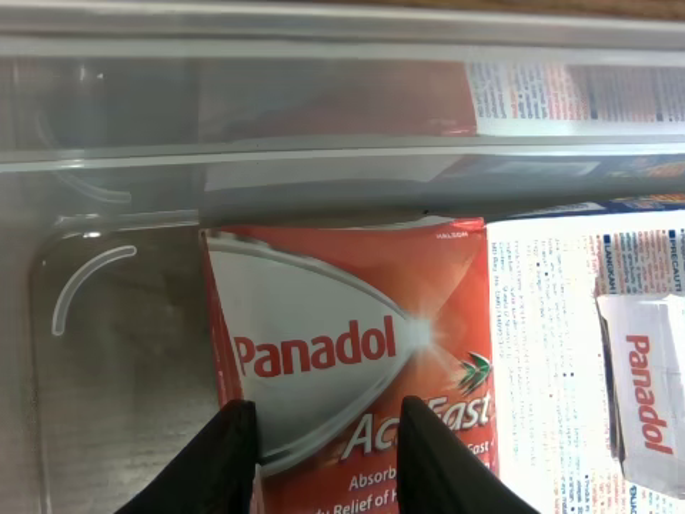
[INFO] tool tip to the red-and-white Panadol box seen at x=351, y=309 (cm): 2.5
